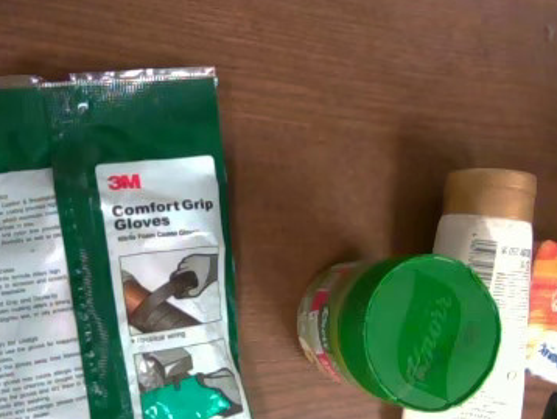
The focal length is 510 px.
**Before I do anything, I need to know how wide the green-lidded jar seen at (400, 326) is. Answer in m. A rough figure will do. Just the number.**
0.06

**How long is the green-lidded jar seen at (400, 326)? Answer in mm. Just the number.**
96

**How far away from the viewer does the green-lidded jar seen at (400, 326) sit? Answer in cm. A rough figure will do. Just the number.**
21

